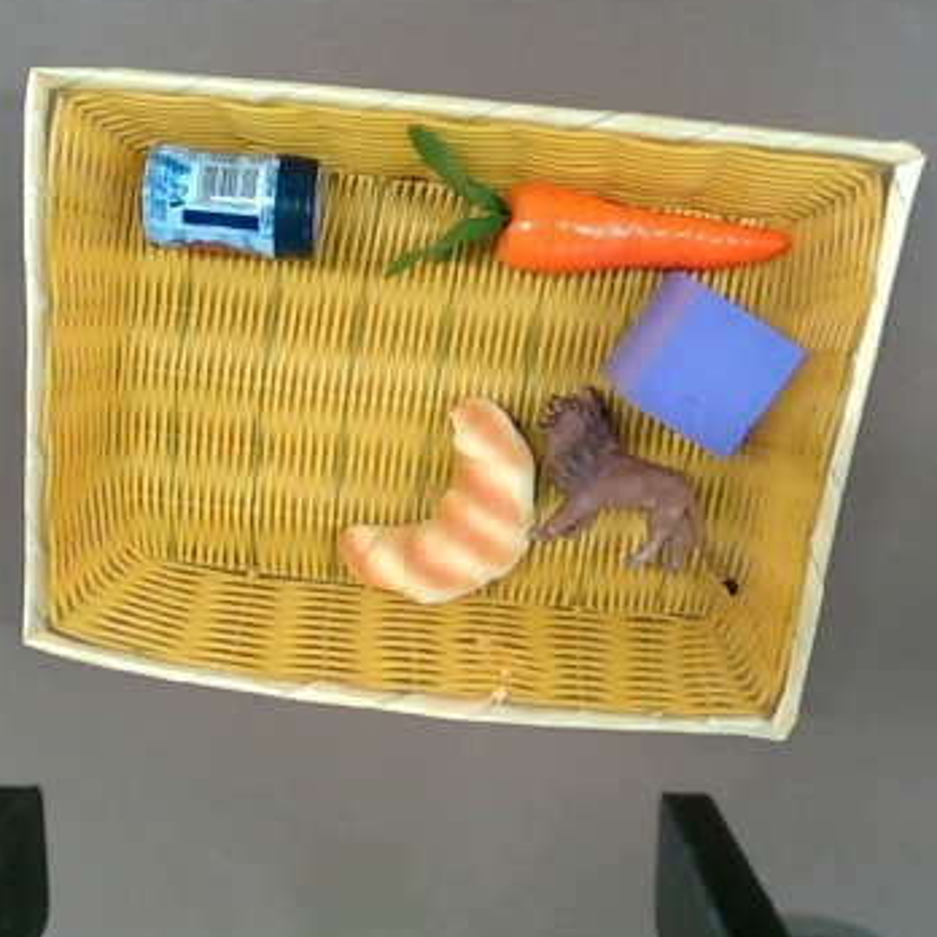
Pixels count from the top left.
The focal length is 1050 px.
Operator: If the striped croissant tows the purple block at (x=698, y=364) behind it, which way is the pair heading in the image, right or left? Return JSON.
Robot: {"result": "left"}
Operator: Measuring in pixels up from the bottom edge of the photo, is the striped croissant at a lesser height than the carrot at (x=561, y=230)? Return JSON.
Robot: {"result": "yes"}
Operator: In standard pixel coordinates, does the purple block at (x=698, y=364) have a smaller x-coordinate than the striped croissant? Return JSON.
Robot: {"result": "no"}
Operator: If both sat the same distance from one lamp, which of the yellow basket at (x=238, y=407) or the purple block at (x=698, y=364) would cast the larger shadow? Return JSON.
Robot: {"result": "the yellow basket"}
